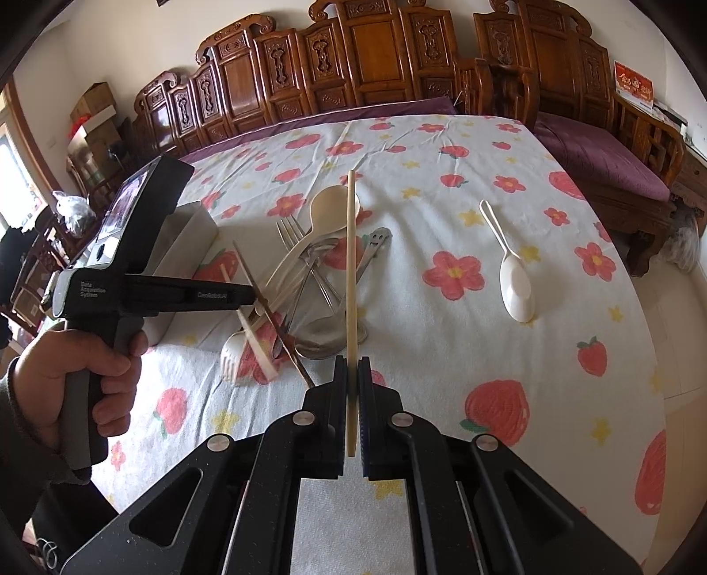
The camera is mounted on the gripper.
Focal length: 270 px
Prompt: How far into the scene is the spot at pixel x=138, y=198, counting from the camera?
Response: approximately 11.2 cm

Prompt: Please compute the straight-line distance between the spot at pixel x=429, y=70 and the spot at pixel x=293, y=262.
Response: approximately 114.1 cm

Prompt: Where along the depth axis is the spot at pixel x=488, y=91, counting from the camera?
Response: approximately 44.9 cm

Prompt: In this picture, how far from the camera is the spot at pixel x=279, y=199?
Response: approximately 36.9 cm

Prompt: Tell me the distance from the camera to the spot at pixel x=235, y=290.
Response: approximately 17.5 cm

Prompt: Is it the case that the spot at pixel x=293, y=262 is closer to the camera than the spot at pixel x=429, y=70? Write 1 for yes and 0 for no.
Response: 1

